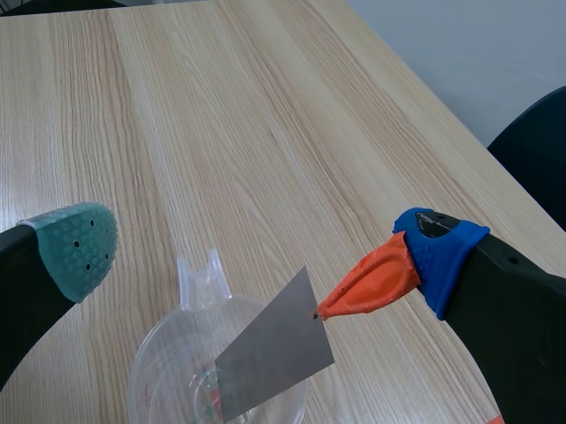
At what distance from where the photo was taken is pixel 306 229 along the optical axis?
0.346 metres

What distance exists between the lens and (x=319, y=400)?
0.862 feet

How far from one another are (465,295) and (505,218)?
36.1cm

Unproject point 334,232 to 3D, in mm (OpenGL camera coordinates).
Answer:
(46, -23, -349)

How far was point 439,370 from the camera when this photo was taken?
0.286 meters

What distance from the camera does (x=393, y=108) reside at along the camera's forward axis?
1.547 feet

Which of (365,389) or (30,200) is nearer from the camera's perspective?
(365,389)

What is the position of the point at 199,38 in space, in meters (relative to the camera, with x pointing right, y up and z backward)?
(-0.130, 0.251, -0.500)

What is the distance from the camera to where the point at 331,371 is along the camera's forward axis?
0.904 ft

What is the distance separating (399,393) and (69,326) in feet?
0.875

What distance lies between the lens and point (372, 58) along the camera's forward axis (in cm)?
53.2

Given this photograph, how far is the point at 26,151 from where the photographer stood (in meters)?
0.353

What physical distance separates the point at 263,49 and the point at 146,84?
0.180 metres

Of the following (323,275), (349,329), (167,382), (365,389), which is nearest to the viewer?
(167,382)

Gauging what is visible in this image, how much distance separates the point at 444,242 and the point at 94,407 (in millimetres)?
270

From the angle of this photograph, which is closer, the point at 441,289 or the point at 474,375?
the point at 441,289

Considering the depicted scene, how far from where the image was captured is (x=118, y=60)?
45.0cm

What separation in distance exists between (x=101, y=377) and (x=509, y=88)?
3.088 feet

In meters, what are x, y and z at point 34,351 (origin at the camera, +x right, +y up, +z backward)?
(-0.191, -0.106, -0.257)

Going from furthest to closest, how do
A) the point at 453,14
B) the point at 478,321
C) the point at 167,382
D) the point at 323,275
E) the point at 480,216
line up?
1. the point at 453,14
2. the point at 480,216
3. the point at 323,275
4. the point at 167,382
5. the point at 478,321

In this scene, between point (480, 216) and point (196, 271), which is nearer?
point (196, 271)

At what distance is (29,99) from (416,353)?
1.600 feet

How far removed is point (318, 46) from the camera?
20.83 inches
